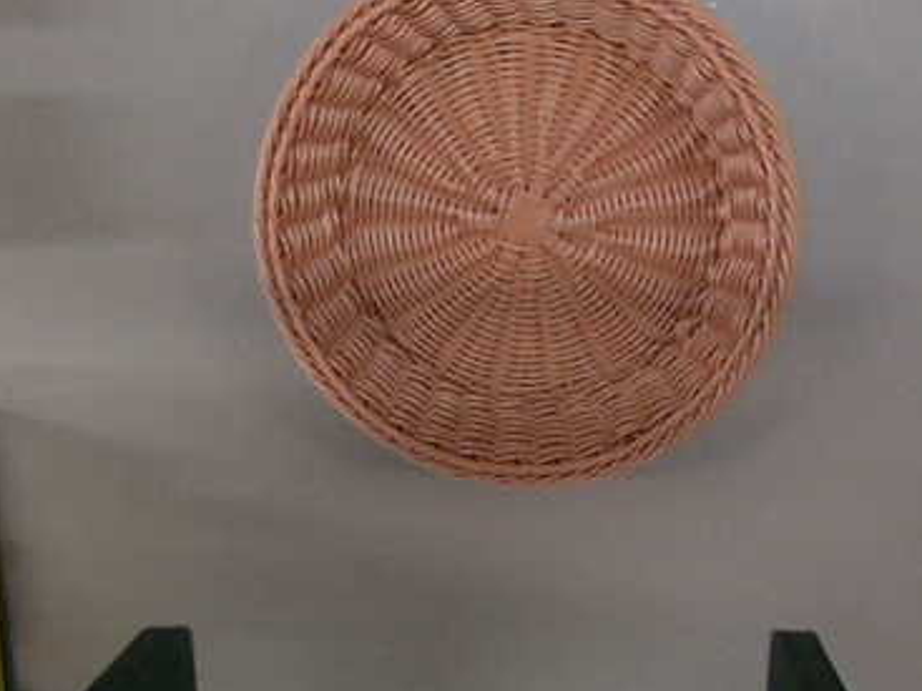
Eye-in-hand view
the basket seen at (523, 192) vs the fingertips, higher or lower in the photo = Higher.
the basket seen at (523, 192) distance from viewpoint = 0.560 m.
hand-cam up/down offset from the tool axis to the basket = Up by 0.065 m.
